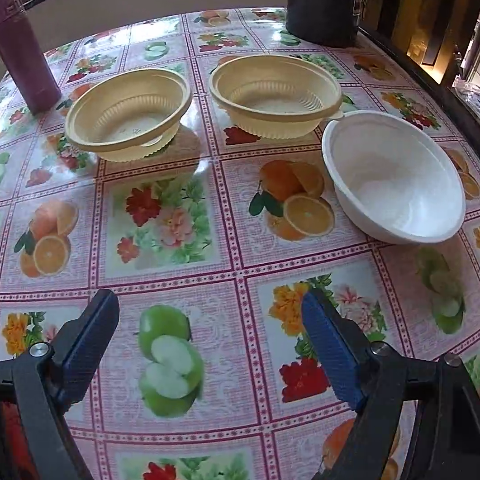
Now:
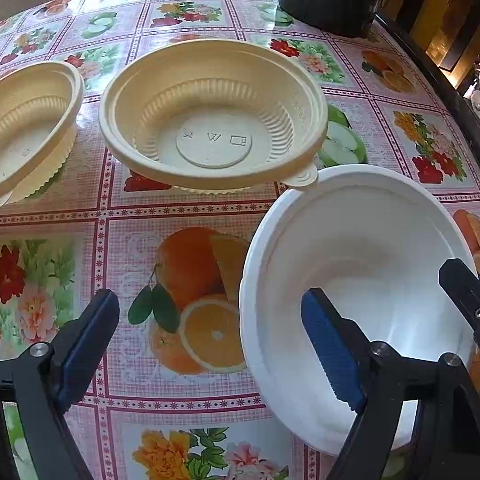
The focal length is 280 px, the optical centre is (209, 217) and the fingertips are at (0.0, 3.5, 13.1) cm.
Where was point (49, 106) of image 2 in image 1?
[148, 101]
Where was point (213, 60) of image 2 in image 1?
[263, 68]
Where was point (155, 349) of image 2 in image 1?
[271, 228]
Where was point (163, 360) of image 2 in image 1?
[279, 233]
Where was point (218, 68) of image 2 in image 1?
[266, 73]
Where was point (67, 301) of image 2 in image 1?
[201, 210]
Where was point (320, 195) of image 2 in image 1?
[347, 126]
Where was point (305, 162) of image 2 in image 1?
[334, 110]
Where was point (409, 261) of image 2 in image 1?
[411, 169]
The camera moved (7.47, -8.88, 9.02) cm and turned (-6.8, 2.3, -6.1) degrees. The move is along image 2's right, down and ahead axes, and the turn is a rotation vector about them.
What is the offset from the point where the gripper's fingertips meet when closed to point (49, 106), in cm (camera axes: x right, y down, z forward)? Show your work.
Match in image 1: (148, 101)
Lens distortion: too large to triangulate
Depth ≈ 21.2 cm
Right of the camera ≈ -14.6 cm
Down from the camera ≈ -10.1 cm
Offset = (right, down, depth) - fingertips = (-14.6, -10.1, 21.2) - (0.0, 3.5, 13.1) = (-14.6, -13.6, 8.1) cm
If I closed now, would that point be between the fingertips? no
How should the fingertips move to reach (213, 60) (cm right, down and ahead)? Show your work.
Match in image 1: (263, 68)
Lens distortion: too large to triangulate
Depth ≈ 19.9 cm
Right of the camera ≈ 0.4 cm
Down from the camera ≈ -12.5 cm
Offset = (right, down, depth) - fingertips = (0.4, -12.5, 19.9) - (0.0, 3.5, 13.1) = (0.4, -16.0, 6.8) cm
If I closed now, would that point be between the fingertips? no
